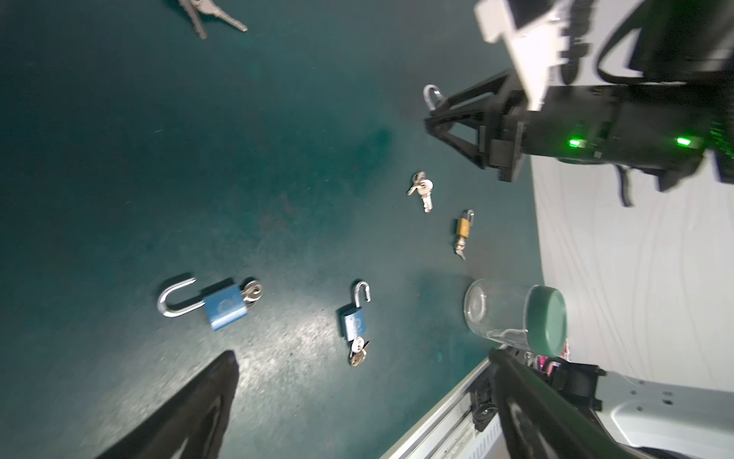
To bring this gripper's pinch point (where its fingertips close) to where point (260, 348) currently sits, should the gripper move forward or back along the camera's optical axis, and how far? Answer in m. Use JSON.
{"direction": "forward", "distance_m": 0.118}

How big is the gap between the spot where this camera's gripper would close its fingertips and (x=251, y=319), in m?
0.148

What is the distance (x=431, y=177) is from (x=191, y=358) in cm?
32.0

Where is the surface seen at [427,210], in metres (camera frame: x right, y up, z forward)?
(0.089, 0.012, 0.353)

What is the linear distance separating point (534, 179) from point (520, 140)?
524 millimetres

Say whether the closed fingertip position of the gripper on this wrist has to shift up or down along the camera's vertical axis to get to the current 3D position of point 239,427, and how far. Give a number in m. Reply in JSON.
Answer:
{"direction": "down", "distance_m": 0.100}

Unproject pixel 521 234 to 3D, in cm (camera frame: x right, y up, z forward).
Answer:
(33.9, -2.8, 54.6)

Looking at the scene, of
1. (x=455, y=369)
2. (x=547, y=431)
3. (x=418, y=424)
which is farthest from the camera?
(x=455, y=369)

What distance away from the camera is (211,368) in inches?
2.99

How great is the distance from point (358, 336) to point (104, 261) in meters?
0.205

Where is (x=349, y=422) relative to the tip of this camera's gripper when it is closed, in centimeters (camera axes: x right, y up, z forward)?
(-1.2, -14.2, 16.8)

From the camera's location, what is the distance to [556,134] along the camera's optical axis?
0.214m

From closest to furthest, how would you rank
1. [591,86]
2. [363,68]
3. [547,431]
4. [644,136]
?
[547,431], [644,136], [591,86], [363,68]

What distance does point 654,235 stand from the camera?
1.655ft

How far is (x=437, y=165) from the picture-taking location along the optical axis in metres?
0.375

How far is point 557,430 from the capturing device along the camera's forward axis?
0.233 feet

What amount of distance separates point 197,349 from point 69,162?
5.30 inches

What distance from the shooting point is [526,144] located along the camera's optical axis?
0.232m

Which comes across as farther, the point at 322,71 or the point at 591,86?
the point at 322,71

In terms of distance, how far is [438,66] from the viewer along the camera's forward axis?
0.388 meters

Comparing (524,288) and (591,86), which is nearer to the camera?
(591,86)

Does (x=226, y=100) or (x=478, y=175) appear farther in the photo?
(x=478, y=175)

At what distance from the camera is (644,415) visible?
28.9 centimetres

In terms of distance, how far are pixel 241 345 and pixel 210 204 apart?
106 millimetres

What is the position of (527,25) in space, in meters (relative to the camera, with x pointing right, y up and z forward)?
(0.119, 0.130, 0.184)

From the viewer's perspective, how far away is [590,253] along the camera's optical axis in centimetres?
58.2

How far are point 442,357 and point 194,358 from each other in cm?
30.5
